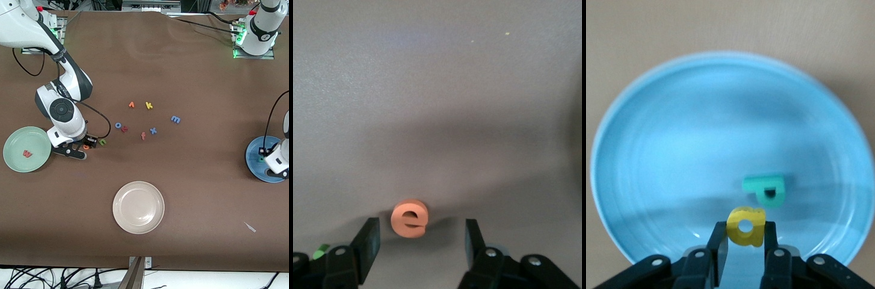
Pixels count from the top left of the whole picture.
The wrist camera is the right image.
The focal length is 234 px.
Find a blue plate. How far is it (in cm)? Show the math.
Position in the image: (655, 150)
Endpoints: (591, 157), (873, 159)
Size in the image = sqrt((873 - 591)^2 + (159 - 157)^2) = 282 px
Physical size ≈ 18.4 cm
Depth = focal length * physical size / size in the image = 234 * 18.4 / 282 = 15.3 cm
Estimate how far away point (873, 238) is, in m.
0.193
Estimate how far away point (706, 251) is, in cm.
11.9
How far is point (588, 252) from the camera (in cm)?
21.1
